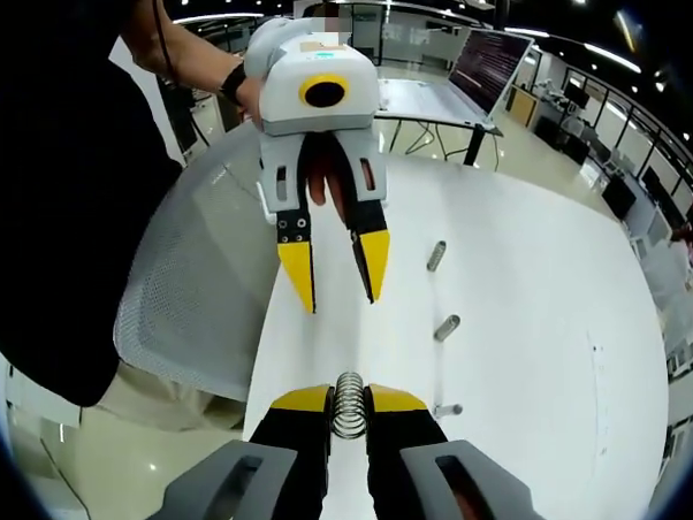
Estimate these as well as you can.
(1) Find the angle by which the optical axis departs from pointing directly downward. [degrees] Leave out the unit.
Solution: 37
